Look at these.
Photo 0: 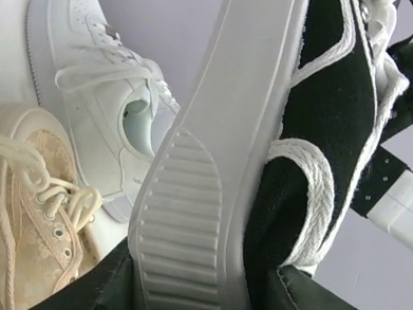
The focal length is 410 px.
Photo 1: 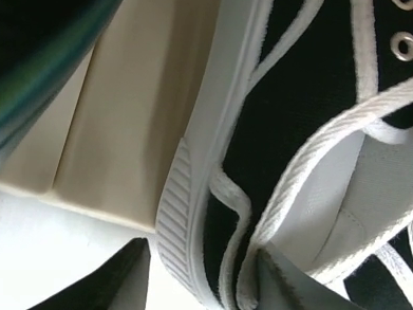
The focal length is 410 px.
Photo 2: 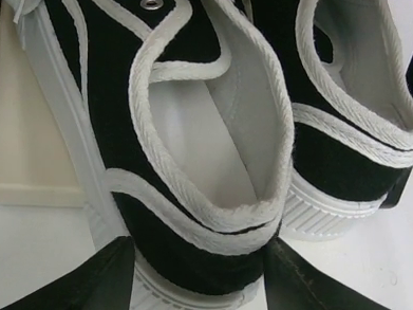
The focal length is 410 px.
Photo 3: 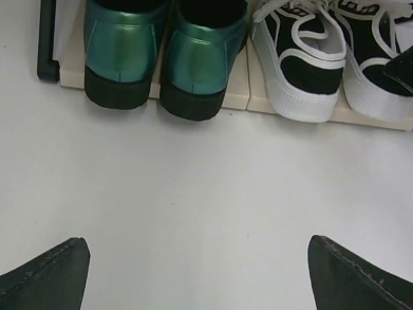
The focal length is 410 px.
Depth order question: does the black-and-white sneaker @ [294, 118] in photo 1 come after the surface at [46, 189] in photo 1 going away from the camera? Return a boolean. False
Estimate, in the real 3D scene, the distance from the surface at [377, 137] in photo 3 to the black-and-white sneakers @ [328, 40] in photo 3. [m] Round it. 0.15
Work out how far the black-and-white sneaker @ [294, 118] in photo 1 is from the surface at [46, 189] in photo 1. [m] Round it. 0.10
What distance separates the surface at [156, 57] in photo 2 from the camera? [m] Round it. 0.15
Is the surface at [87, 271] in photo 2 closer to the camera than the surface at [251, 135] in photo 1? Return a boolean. True
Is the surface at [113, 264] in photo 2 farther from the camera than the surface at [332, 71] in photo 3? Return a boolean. False
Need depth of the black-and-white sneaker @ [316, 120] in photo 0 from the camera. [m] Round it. 0.13
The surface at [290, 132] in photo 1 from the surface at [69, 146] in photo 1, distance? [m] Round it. 0.09
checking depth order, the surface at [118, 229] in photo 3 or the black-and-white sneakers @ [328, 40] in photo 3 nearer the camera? surface at [118, 229] in photo 3
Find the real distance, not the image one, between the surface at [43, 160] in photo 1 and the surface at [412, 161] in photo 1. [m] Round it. 0.13
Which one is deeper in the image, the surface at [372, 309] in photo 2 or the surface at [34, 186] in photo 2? surface at [34, 186] in photo 2
